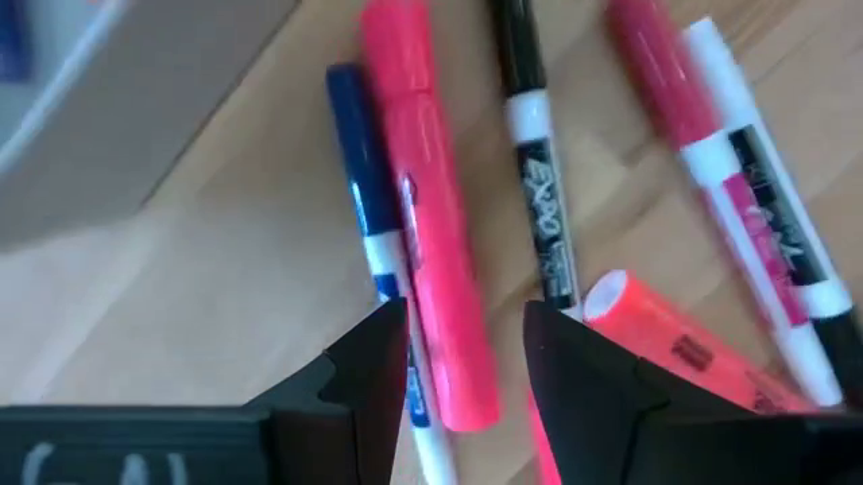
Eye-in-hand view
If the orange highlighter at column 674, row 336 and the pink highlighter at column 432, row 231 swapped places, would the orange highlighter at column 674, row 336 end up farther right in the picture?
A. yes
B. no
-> B
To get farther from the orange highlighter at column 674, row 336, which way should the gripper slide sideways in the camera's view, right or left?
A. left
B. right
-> A
